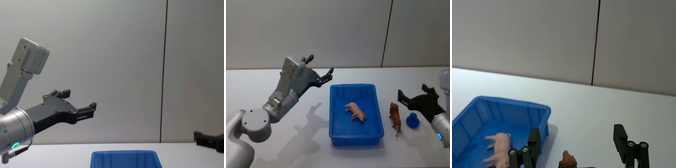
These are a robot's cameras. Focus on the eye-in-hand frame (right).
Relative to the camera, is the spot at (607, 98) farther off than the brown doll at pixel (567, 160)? yep
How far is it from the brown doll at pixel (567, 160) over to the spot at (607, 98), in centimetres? 25.7 centimetres
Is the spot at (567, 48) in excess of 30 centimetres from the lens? yep
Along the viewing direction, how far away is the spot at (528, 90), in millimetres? 527 millimetres
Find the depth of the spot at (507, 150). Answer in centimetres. 33.7 centimetres
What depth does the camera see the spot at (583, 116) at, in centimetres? 44.3 centimetres
